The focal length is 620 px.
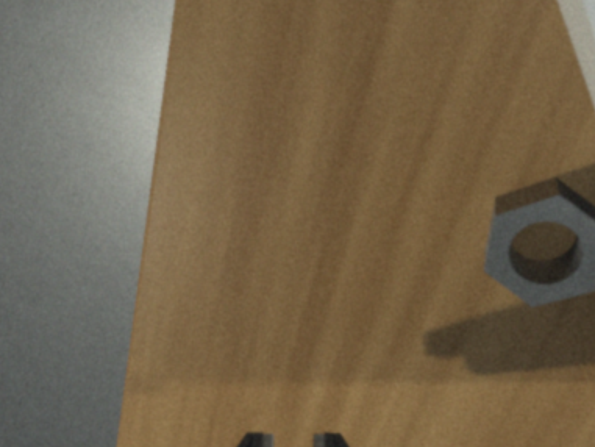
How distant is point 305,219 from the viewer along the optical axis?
0.132 metres

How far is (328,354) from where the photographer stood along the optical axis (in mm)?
144

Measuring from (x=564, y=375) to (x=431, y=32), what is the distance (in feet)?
0.246

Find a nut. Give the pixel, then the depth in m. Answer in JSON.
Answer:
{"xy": [555, 271], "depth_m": 0.115}

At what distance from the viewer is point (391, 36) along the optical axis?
4.44 inches

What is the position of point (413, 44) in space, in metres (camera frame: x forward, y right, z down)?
(0.112, 0.021, -0.032)

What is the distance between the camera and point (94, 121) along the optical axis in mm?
894

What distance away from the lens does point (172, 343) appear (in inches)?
6.16

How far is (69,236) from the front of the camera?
0.990 m

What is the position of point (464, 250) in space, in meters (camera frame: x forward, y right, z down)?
(0.124, 0.034, 0.006)

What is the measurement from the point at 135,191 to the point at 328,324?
0.821 m

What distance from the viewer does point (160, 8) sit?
80.0 centimetres

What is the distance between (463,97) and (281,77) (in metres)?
0.035

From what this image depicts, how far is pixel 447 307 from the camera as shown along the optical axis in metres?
0.130
